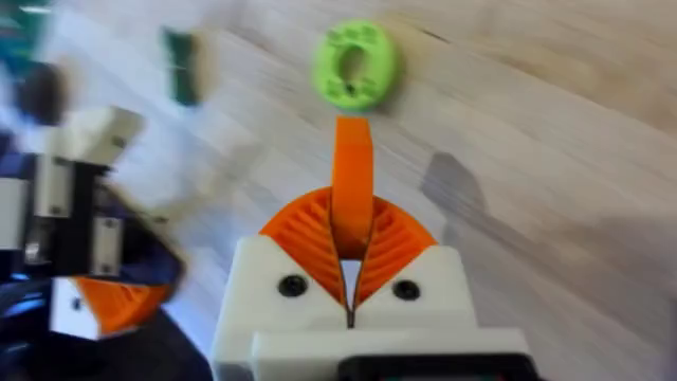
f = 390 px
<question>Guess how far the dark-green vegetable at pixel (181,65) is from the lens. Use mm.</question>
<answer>498 mm.</answer>
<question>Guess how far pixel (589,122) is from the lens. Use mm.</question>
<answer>308 mm.</answer>
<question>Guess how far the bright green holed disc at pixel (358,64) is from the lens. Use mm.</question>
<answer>400 mm.</answer>
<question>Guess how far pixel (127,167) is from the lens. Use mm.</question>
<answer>564 mm.</answer>
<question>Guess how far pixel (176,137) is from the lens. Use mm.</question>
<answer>520 mm.</answer>
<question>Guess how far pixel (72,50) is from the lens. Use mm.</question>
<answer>635 mm.</answer>
